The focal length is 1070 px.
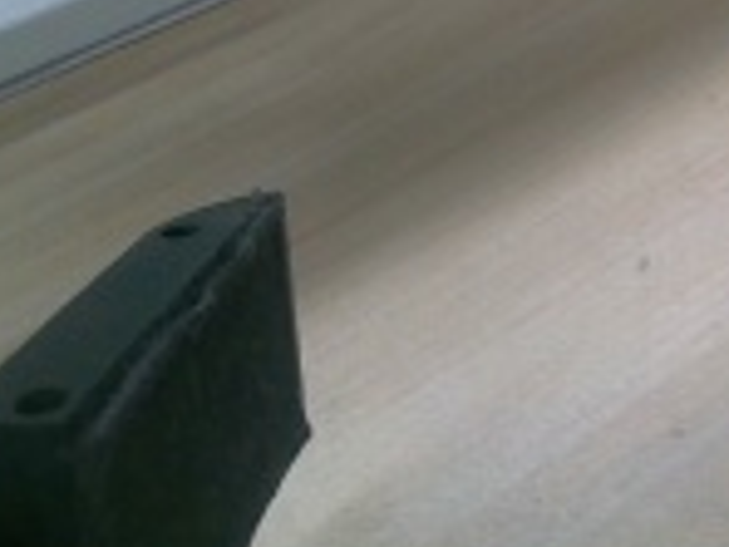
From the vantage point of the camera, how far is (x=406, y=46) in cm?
16.7

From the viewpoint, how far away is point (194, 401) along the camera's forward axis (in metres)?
0.083

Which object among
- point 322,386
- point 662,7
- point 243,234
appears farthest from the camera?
point 662,7

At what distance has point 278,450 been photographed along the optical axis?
3.85 inches

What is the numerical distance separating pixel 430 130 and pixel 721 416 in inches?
2.33

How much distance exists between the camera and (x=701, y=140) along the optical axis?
0.505ft

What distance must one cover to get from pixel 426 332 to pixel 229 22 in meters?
0.062

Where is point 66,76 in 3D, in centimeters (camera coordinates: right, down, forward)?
(-4.3, -2.9, 16.8)

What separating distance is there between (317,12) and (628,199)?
5.8cm

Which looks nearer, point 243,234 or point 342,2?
point 243,234

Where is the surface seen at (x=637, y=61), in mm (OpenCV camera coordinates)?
(43, -33, 162)

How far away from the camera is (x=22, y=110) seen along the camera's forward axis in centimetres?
16.6

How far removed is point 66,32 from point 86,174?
0.79 inches

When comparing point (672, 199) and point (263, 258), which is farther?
point (672, 199)

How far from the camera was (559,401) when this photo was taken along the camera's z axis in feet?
0.447

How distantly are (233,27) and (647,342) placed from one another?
0.081 m

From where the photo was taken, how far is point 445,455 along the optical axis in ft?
0.441

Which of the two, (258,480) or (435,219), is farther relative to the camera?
(435,219)

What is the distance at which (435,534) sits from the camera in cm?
13.0

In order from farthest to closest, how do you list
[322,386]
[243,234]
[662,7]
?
[662,7], [322,386], [243,234]

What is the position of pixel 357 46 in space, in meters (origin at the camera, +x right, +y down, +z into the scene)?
(-0.001, -0.035, 0.167)

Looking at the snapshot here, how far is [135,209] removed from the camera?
156mm
